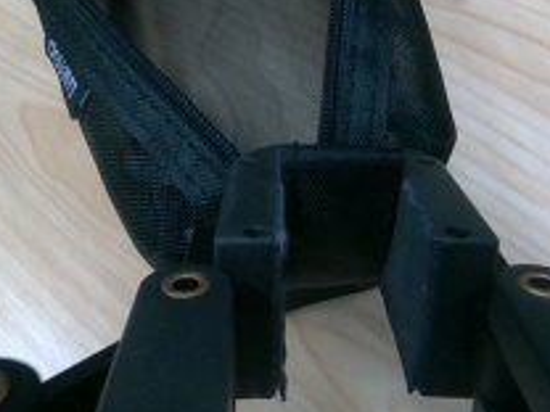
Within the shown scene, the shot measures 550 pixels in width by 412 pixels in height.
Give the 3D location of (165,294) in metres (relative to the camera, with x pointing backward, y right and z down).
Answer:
(-0.071, -0.013, 0.011)

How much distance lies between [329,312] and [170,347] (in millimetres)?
102

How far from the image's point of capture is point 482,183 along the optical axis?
6.79 inches

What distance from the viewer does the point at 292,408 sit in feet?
0.49

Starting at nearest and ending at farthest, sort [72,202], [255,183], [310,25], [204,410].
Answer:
[204,410], [255,183], [72,202], [310,25]

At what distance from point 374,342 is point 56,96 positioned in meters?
0.14

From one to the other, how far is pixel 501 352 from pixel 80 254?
136mm

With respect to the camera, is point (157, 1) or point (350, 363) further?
point (157, 1)

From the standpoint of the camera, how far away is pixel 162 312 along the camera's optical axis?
6.8 centimetres

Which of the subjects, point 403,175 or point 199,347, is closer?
point 199,347

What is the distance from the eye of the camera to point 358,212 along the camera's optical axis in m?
0.09

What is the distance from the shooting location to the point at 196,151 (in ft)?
0.32

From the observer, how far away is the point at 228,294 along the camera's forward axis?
0.07 meters

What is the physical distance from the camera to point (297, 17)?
0.692 feet

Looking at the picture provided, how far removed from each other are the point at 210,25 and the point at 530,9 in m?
0.12

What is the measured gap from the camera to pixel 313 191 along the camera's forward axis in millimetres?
92

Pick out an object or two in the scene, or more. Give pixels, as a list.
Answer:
- open black mesh pencil pouch [244,54]

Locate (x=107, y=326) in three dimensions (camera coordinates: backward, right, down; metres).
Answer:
(-0.165, -0.047, 0.034)
